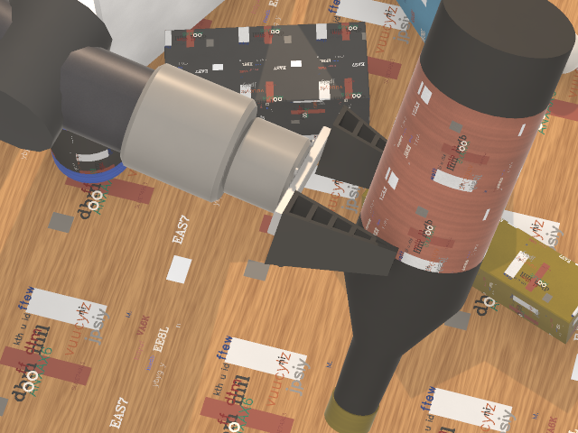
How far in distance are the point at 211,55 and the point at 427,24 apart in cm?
17.3

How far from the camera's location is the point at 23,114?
1351 mm

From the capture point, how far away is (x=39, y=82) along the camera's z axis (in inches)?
53.03

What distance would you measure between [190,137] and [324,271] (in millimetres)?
416

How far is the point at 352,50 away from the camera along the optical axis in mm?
1742

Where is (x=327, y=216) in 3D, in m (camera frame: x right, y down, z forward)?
(0.022, 0.000, 1.327)

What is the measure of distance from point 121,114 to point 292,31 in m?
0.42

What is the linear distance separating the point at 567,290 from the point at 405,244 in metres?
0.39

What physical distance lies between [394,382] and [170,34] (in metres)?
0.31

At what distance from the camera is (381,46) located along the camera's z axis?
5.995 feet

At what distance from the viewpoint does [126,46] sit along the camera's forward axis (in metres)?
1.78

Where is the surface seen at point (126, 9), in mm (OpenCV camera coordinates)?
(-119, -152, 1738)

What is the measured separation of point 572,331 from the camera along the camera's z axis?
1.70m

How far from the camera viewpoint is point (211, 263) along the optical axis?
174.7 centimetres

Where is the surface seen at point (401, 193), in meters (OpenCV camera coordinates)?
(0.063, -0.013, 1.315)

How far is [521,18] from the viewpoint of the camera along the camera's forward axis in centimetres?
128.1

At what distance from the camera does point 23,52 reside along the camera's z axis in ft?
4.43

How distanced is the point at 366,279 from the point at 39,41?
232 mm
